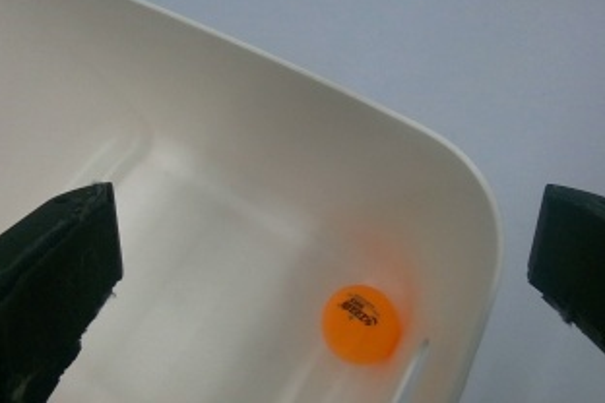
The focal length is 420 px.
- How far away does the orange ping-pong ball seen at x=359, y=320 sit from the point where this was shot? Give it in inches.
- 9.2 in.
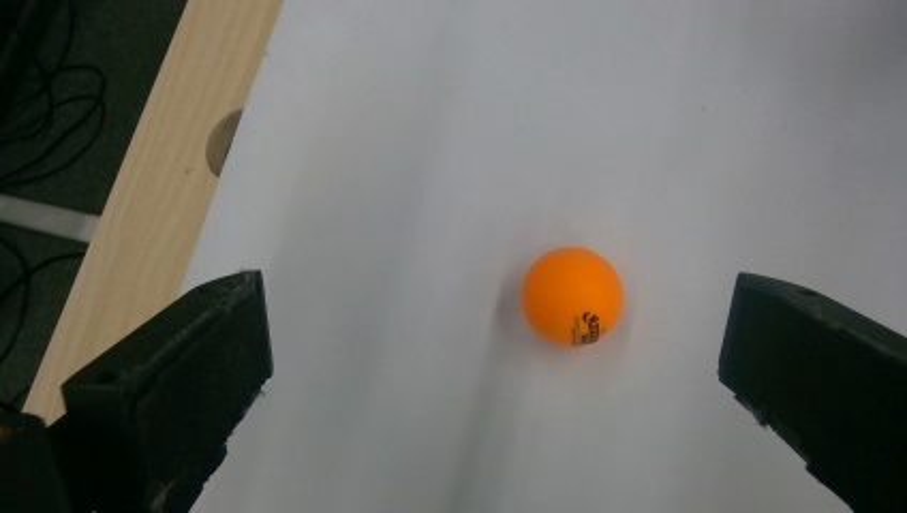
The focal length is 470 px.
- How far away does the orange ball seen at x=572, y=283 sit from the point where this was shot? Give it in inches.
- 6.8 in.
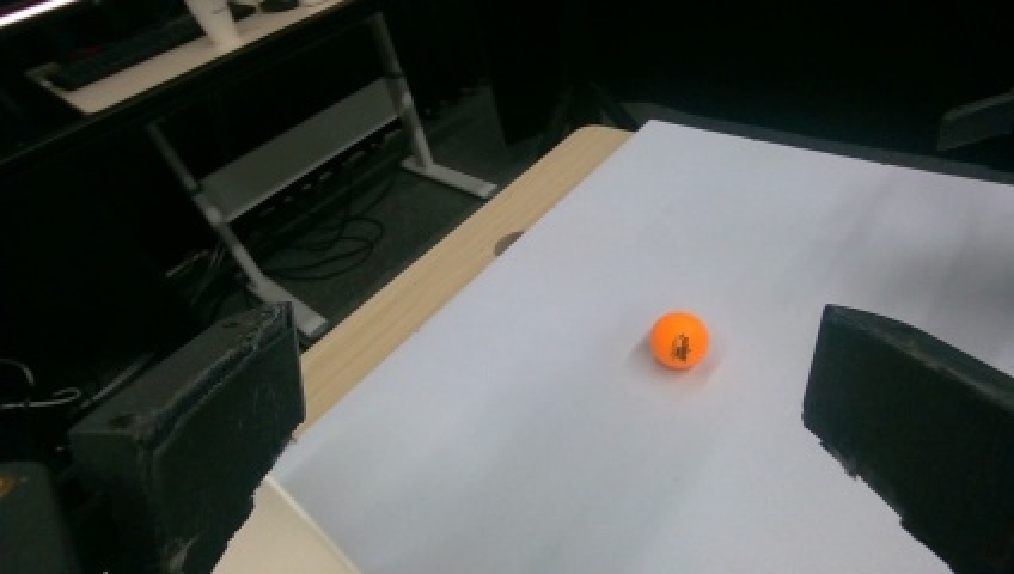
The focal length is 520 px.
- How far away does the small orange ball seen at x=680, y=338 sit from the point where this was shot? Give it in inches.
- 14.1 in.
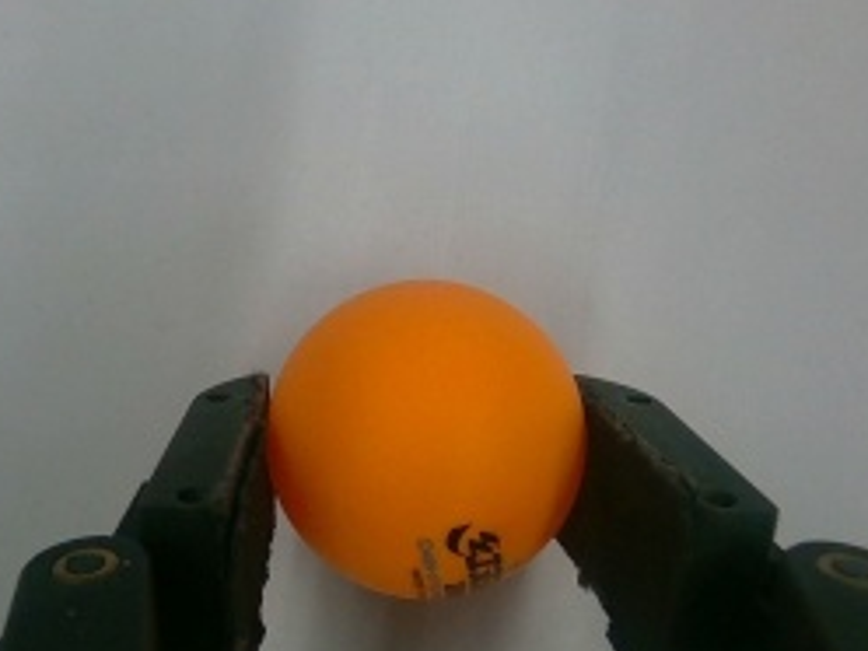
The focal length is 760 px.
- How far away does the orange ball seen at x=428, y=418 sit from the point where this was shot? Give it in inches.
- 2.9 in.
